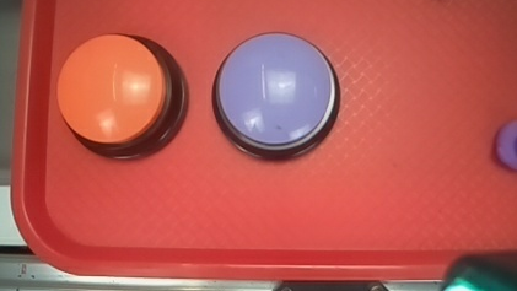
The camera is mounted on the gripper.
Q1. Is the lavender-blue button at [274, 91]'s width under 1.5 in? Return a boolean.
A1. False

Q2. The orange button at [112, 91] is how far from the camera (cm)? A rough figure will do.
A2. The camera is 25 cm from the orange button at [112, 91].

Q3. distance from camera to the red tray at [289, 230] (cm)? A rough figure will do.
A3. It's roughly 29 cm from the lens.

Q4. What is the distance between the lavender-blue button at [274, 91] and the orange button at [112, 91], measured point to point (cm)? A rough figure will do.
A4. 10 cm

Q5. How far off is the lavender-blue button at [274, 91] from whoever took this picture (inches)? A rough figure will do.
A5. Roughly 10 in from the viewpoint.

